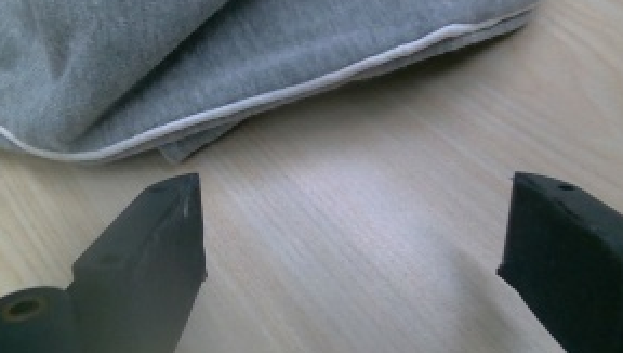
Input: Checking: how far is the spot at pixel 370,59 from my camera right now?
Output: Maybe 5.0 inches.
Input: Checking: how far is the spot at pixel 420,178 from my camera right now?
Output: Maybe 5.3 inches.
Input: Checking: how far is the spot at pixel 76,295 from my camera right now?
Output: Maybe 2.4 inches.
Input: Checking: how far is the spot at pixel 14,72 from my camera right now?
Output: Maybe 5.5 inches.
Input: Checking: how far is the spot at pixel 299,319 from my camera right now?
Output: Maybe 4.8 inches.
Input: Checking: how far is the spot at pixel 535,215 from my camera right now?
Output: Maybe 3.4 inches.
